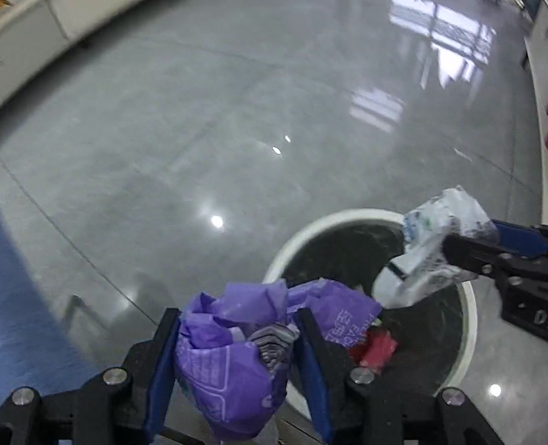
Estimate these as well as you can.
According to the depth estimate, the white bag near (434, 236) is eighteen centimetres from the camera.
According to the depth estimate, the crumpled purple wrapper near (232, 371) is eight centimetres from the camera.
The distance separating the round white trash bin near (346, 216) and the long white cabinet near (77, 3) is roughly one hundred forty-three centimetres.
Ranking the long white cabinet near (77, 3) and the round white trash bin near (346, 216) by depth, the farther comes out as the long white cabinet.
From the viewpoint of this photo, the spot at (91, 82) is one hundred three centimetres away.
